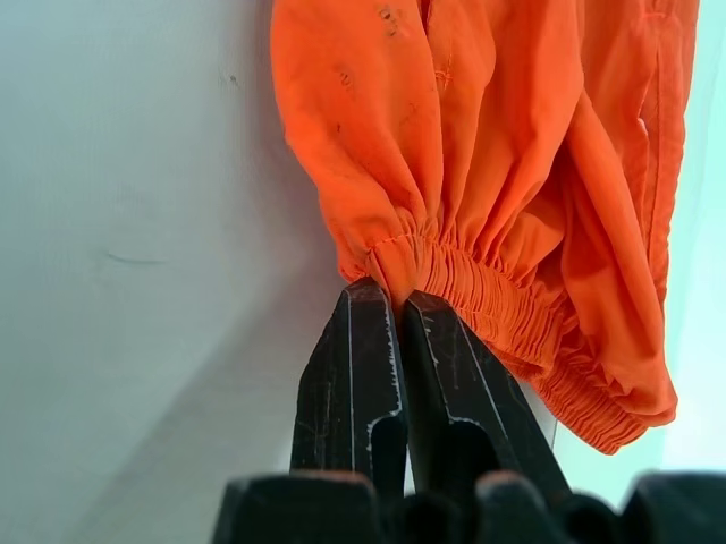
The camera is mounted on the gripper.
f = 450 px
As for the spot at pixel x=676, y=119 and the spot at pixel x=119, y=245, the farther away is the spot at pixel x=676, y=119.
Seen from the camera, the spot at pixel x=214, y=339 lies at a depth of 9.2 cm.
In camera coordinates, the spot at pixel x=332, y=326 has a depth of 7.4 cm.
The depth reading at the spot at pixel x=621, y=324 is 14.5 cm.
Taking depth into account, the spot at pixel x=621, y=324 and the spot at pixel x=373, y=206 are 10.4 cm apart.
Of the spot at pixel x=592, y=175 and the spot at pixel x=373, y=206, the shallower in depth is the spot at pixel x=373, y=206.
